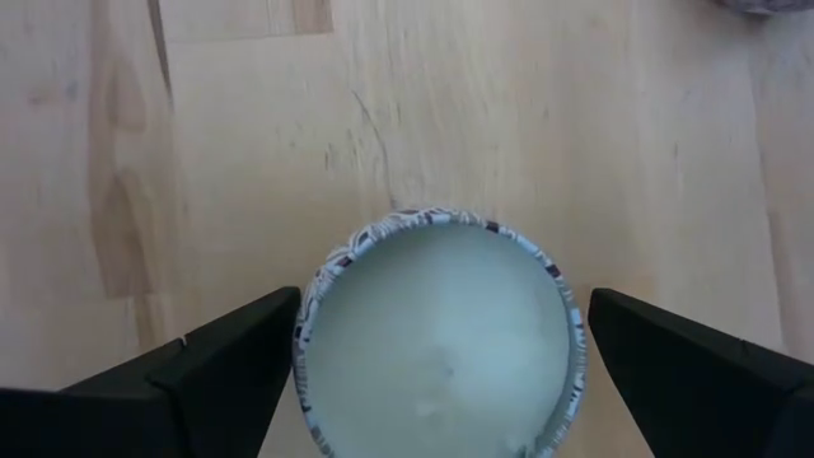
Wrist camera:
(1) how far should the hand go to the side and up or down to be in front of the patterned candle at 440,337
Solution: Left 0.2 centimetres, down 0.9 centimetres
